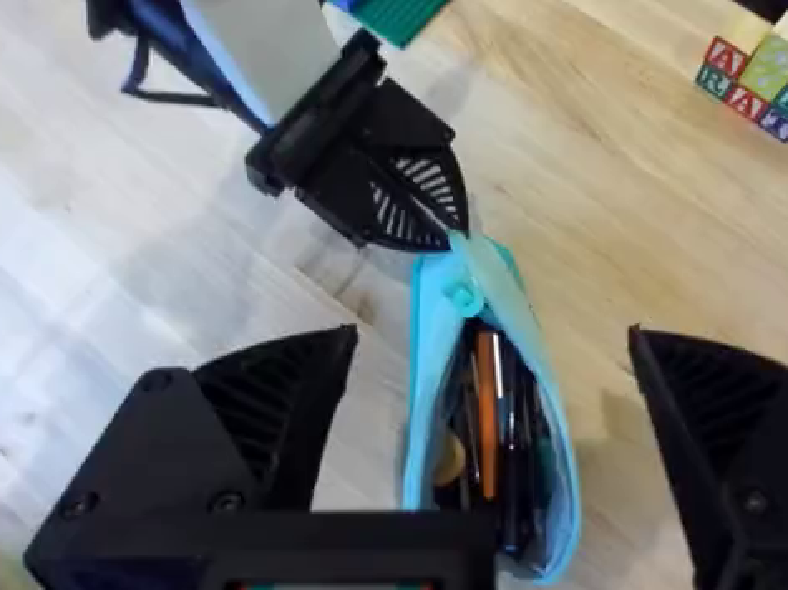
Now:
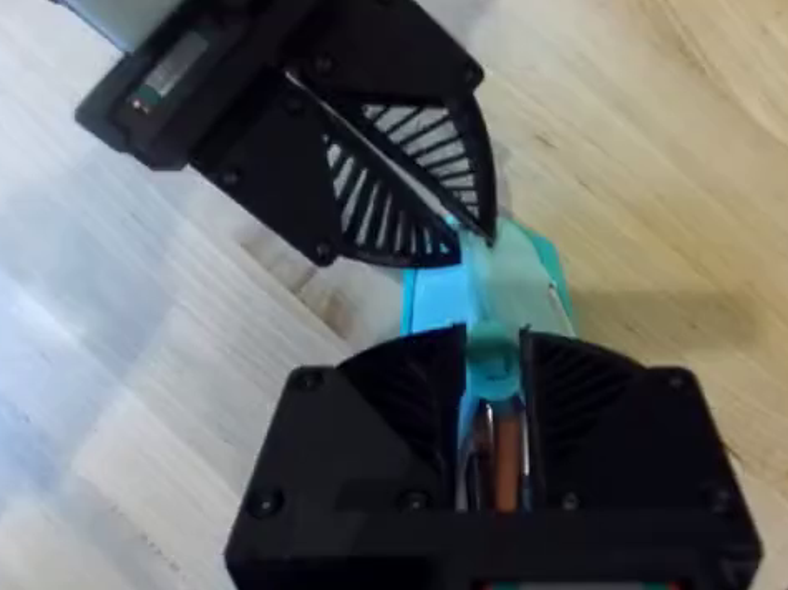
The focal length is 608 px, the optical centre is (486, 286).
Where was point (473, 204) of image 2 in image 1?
[454, 213]
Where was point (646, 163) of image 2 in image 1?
[567, 197]
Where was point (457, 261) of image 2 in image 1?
[446, 248]
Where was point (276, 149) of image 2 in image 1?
[342, 173]
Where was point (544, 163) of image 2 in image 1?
[500, 202]
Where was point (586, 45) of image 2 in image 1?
[522, 128]
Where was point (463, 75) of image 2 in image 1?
[443, 134]
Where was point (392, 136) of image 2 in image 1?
[405, 172]
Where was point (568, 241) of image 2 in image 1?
[520, 250]
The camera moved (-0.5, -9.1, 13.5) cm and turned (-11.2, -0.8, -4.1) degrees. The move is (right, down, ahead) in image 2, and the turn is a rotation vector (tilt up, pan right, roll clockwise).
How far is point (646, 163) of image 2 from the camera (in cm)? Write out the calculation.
Match in image 1: (567, 197)
Lens distortion: small
With the camera's turn undone = (567, 197) rotated by (11.2, 0.8, 4.1) degrees = (591, 77)
Shift in y = 77 - 163 = -86 px
Pixels from centre = 77 - 286 = -209 px
Depth = (focal length × move down - pixels from centre × move ahead) / shift = (608 × (-9.1) - (-209) × 13.5) / (-86) = (-5532.8 - (-2821.5)) / (-86) = -2711.3 / (-86) = 31.5 cm
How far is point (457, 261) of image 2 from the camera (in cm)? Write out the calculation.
Match in image 1: (446, 248)
Lens distortion: small
With the camera's turn undone = (446, 248) rotated by (11.2, 0.8, 4.1) degrees = (461, 123)
Shift in y = 123 - 261 = -138 px
Pixels from centre = 123 - 286 = -163 px
Depth = (focal length × move down - pixels from centre × move ahead) / shift = (608 × (-9.1) - (-163) × 13.5) / (-138) = (-5532.8 - (-2200.5)) / (-138) = -3332.3 / (-138) = 24.1 cm
